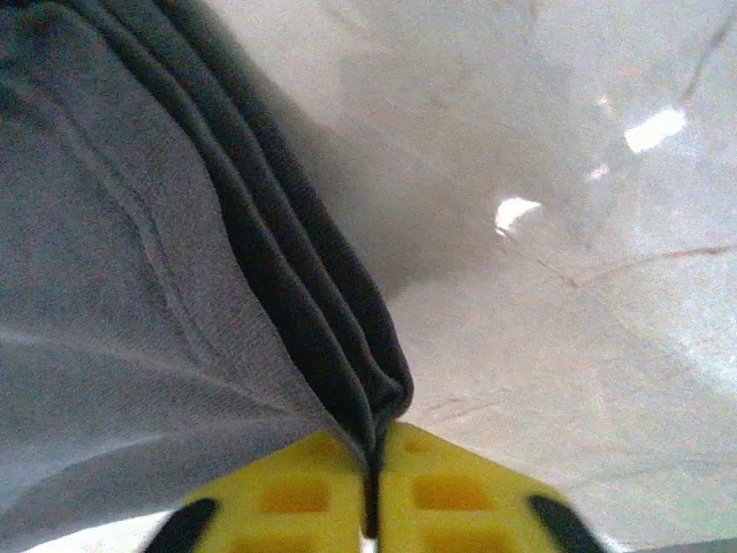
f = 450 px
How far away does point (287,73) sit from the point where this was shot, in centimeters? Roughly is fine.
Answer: About 9 centimeters
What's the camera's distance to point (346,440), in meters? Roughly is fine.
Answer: About 0.08 meters
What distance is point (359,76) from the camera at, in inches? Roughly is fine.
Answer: About 3 inches
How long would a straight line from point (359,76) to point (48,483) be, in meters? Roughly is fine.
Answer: About 0.18 meters
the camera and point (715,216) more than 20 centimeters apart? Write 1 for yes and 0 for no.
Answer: 0
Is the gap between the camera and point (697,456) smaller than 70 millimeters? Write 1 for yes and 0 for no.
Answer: 0
